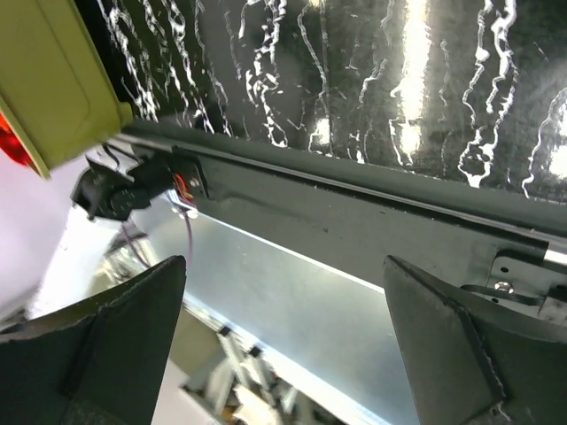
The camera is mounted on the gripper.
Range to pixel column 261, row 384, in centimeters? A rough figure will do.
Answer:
89 cm.
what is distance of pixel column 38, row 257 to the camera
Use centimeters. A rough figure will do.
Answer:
81 cm.
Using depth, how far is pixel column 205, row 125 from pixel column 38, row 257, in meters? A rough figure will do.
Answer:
0.63 m.
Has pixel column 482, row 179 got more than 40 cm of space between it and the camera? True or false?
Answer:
False.
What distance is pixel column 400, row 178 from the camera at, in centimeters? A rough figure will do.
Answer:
33 cm.
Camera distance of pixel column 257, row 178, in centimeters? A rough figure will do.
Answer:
47 cm.
